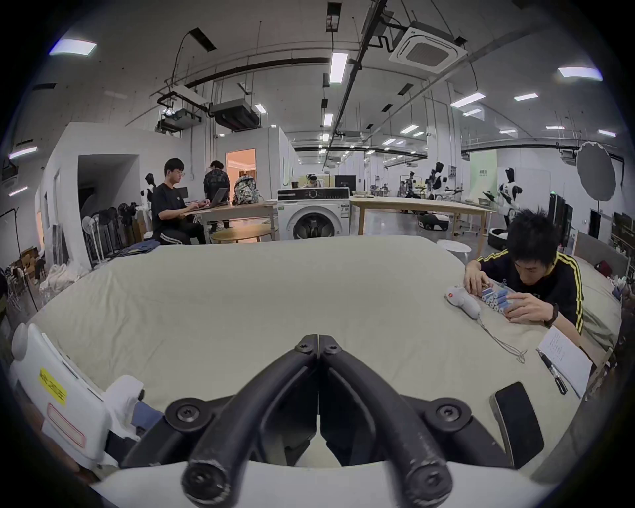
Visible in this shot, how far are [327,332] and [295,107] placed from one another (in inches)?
368.06

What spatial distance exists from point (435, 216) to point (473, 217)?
1336 mm

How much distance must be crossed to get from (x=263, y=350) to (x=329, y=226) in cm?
133.7

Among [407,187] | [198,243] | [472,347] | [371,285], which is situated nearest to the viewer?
[472,347]

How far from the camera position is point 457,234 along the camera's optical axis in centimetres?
336.2

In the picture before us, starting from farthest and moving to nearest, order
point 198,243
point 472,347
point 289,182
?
point 289,182
point 198,243
point 472,347

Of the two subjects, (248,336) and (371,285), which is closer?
(248,336)

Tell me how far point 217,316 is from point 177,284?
28.3cm

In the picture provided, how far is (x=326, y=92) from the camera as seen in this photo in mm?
5857

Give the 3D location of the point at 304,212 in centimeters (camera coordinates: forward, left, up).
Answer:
(150.1, 10.3, 33.7)

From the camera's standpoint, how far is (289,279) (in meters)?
0.598

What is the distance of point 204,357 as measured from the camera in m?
0.291

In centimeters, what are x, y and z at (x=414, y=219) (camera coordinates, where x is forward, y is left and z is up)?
(521.5, -298.5, 106.0)

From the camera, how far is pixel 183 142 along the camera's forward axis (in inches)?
176.67

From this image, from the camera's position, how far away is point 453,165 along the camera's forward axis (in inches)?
191.14

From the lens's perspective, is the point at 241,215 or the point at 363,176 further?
the point at 363,176

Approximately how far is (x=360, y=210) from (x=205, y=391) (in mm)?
1576

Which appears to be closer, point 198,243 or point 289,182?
point 198,243

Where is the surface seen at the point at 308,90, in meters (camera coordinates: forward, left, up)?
(5.692, 0.349, 6.582)

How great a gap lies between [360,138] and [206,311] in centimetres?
916.5

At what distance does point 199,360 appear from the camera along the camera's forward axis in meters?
0.282

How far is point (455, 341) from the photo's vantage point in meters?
0.294

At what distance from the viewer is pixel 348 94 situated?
4072 mm
